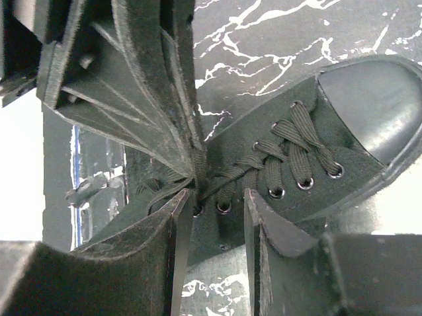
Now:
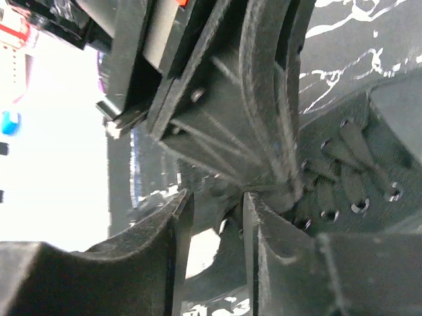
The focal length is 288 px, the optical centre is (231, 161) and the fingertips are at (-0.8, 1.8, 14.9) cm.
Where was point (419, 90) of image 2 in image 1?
[362, 77]
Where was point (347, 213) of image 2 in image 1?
[293, 190]
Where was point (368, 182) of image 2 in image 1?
[313, 162]
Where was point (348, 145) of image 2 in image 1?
[297, 126]
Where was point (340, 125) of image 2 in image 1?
[290, 107]
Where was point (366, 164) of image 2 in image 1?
[312, 144]
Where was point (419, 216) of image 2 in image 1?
[358, 194]
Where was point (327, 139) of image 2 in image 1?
[277, 120]
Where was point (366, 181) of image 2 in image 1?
[311, 160]
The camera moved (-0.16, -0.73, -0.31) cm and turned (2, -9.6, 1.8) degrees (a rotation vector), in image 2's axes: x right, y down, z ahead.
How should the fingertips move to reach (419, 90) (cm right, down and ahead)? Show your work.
Same point in image 1: (362, 77)
Lens distortion: small
Corrected for the turn = (362, 77) rotated by (-2, 9.6, -1.8) degrees = (421, 75)
Shift in y = 75 − 90 = -15 px
Pixels from centre = 75 − 161 = -86 px
Depth = (focal length × move down − pixels from centre × move ahead) / shift = (288 × (-0.73) − (-86) × (-0.31)) / (-15) = (-210.24 − 26.66) / (-15) = -236.9 / (-15) = 15.8 cm
Right of the camera = (x − centre x) × depth / focal length = (419 − 231) × 15.8 / 288 = 10.3 cm
Down from the camera = (y − centre y) × depth / focal length = (90 − 161) × 15.8 / 288 = -3.9 cm
From the fingertips = (right, down, depth) − fingertips = (10.3, -3.9, 15.8) − (-0.8, 1.8, 14.9) = (11.1, -5.7, 0.9) cm
Would the fingertips close on that exact spot? no
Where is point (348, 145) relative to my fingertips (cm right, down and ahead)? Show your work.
Same point in image 1: (297, 126)
Lens distortion: small
Corrected for the turn = (297, 126) rotated by (-2, 9.6, -1.8) degrees = (349, 132)
Shift in y = 132 − 145 = -13 px
Pixels from centre = 132 − 161 = -29 px
Depth = (focal length × move down − pixels from centre × move ahead) / shift = (288 × (-0.73) − (-29) × (-0.31)) / (-13) = (-210.24 − 8.99) / (-13) = -219.23 / (-13) = 16.9 cm
Right of the camera = (x − centre x) × depth / focal length = (348 − 231) × 16.9 / 288 = 6.9 cm
Down from the camera = (y − centre y) × depth / focal length = (145 − 161) × 16.9 / 288 = -0.9 cm
From the fingertips = (right, down, depth) − fingertips = (6.9, -0.9, 16.9) − (-0.8, 1.8, 14.9) = (7.7, -2.7, 2.0) cm
Would the fingertips close on that exact spot? no
